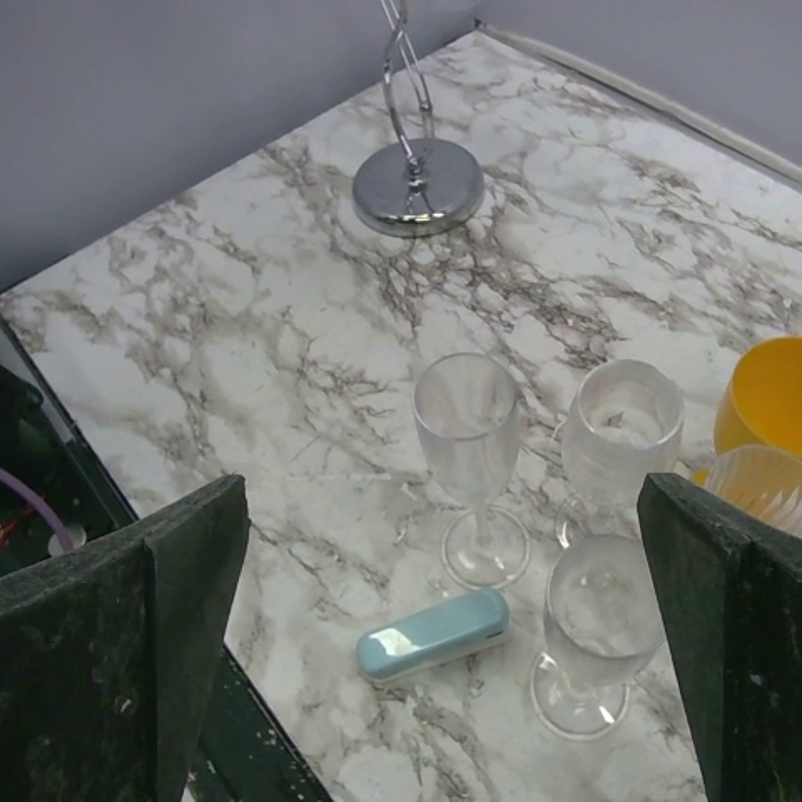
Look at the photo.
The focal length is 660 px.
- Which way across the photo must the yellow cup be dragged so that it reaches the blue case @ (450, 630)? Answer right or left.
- left
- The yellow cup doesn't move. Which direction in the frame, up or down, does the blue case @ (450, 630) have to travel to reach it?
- up
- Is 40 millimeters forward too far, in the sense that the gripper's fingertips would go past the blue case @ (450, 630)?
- no
